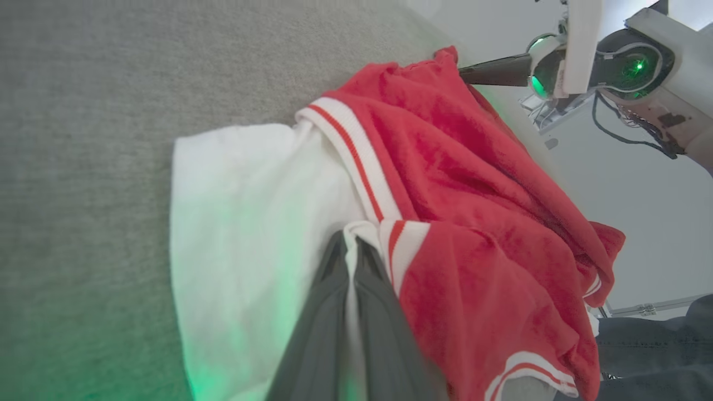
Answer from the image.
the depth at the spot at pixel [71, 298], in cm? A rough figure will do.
That's 7 centimetres.
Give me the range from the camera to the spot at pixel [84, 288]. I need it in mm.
Approximately 71 millimetres.
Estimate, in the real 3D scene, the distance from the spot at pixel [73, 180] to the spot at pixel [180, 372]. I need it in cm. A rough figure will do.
About 6 centimetres apart.
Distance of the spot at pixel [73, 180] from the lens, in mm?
Roughly 78 millimetres.
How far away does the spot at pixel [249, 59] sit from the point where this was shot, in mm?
Close to 133 millimetres.
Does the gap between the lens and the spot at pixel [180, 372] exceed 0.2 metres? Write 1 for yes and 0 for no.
0
